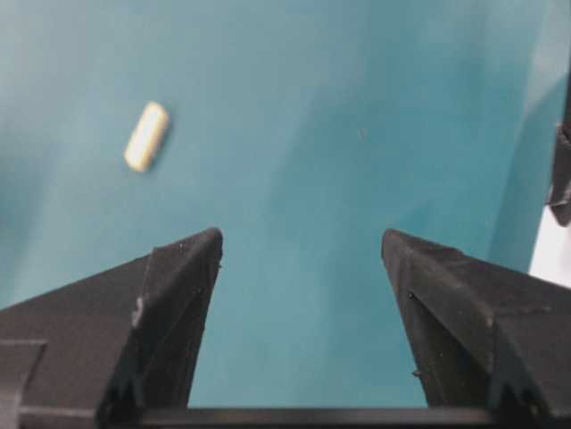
[INFO] the spot at pixel (47, 271) depth estimate: 8 inches
[INFO] the spot at pixel (459, 313)-the spot at pixel (300, 352) closer to camera: The spot at pixel (459, 313)
[INFO] farther target (the spot at pixel (20, 84), the spot at pixel (144, 342)): The spot at pixel (20, 84)
[INFO] lens-to-spot at pixel (451, 372) distance: 5 inches
